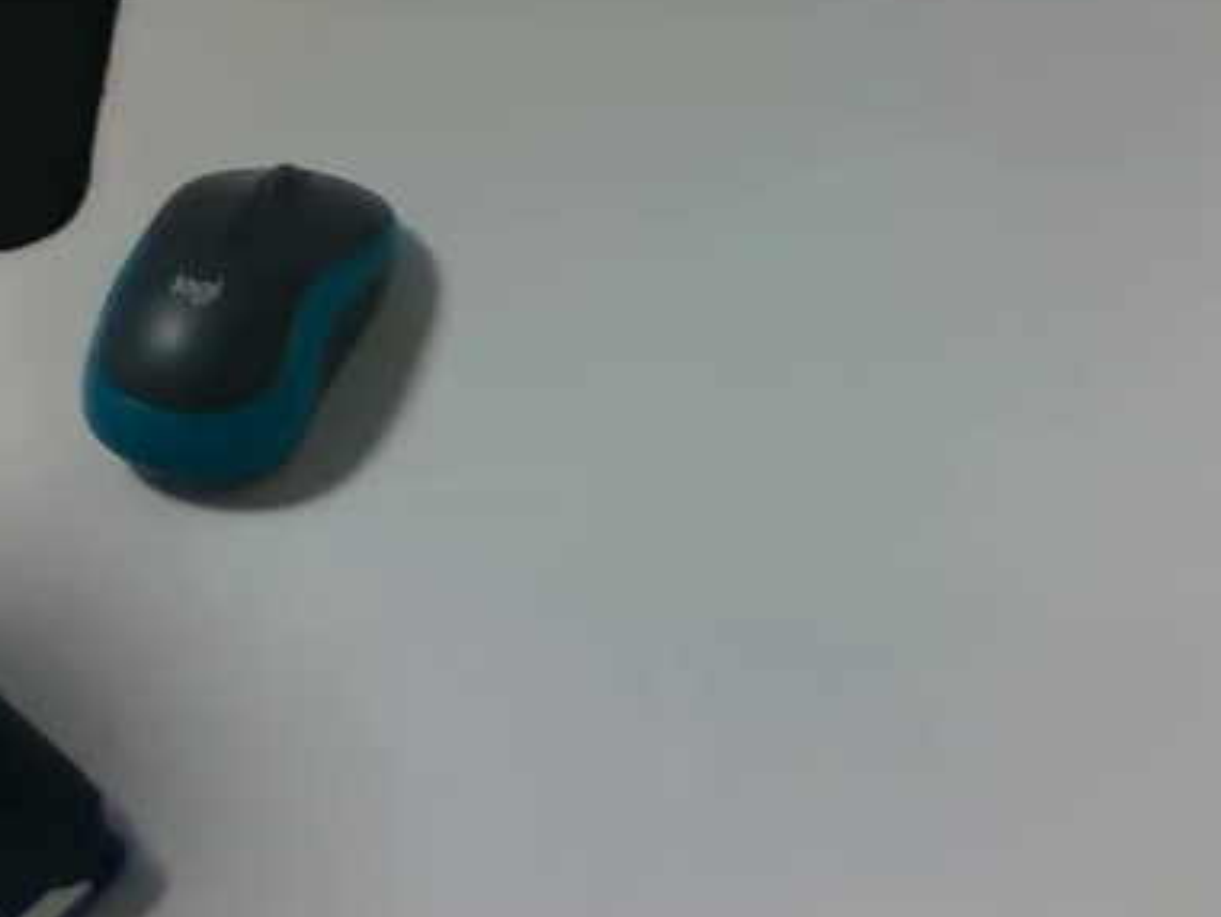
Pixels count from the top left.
The mouse — real length? -> 8.2 cm
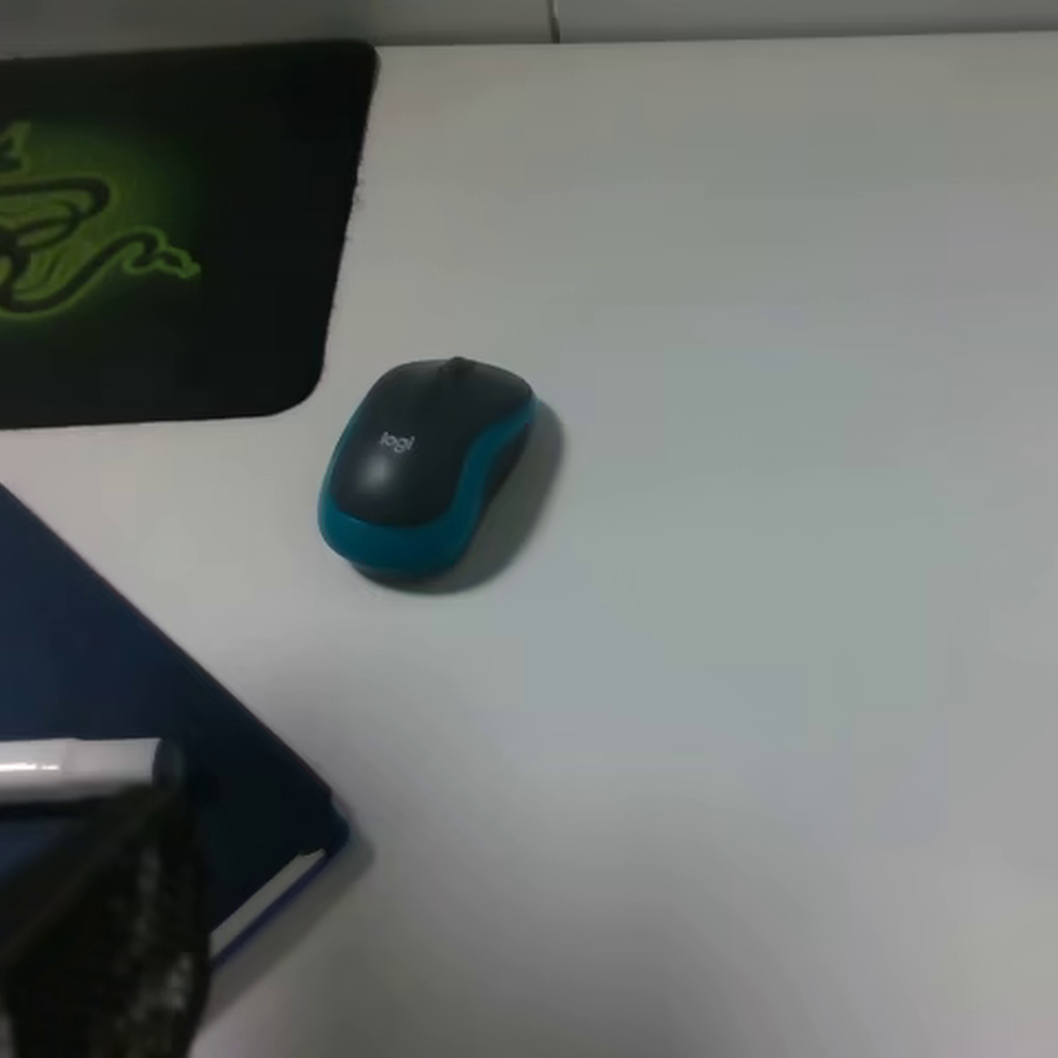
The small oval grey-and-teal mouse — real length? -> 8.4 cm
